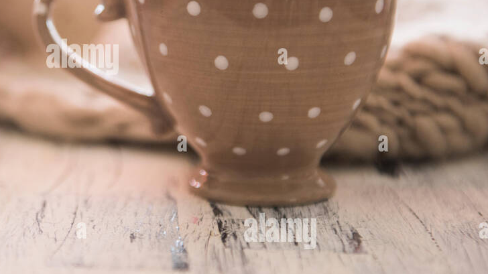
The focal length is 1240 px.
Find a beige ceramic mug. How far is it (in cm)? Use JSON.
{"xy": [248, 49], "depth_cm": 43.8}
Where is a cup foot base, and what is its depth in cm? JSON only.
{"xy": [264, 187], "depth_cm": 46.8}
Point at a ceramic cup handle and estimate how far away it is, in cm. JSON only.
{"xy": [103, 14], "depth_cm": 47.7}
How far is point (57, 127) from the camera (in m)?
0.540
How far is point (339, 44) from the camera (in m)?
0.438
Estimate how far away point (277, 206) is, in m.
0.466
